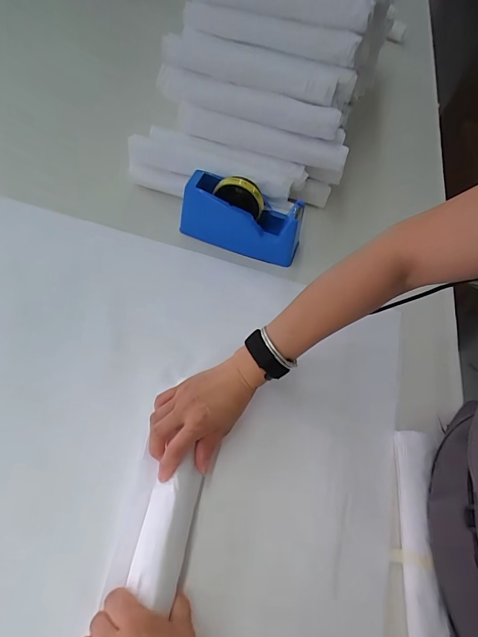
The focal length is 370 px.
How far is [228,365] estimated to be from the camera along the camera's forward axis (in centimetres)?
42.1

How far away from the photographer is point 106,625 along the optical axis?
30.7 centimetres

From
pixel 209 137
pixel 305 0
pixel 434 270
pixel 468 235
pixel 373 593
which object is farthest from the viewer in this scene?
pixel 209 137

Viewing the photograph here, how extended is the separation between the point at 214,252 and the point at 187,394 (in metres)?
0.269

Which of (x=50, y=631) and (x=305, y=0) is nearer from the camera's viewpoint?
(x=50, y=631)

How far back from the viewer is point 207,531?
38.2 centimetres

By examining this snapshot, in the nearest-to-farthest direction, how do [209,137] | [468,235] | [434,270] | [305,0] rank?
[468,235], [434,270], [305,0], [209,137]

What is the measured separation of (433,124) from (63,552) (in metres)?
1.549

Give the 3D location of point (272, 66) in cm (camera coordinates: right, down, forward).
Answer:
(4.8, -36.2, 52.5)

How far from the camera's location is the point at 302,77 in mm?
519

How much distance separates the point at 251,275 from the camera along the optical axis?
57.4 cm

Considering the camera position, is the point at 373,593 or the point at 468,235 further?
the point at 373,593

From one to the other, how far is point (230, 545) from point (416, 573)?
0.194 metres

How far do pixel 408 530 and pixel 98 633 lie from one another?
1.037 feet

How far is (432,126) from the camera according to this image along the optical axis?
4.202ft

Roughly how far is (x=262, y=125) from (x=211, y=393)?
414 millimetres

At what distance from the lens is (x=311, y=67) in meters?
0.514

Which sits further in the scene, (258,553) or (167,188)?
(167,188)

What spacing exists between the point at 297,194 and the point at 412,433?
40.6cm

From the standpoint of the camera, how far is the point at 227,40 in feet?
1.724

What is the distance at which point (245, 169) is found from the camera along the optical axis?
1.975ft

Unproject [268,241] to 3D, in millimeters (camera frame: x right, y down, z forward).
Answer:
(46, -120, 565)

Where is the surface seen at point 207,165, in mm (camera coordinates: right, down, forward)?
(-53, -253, 606)
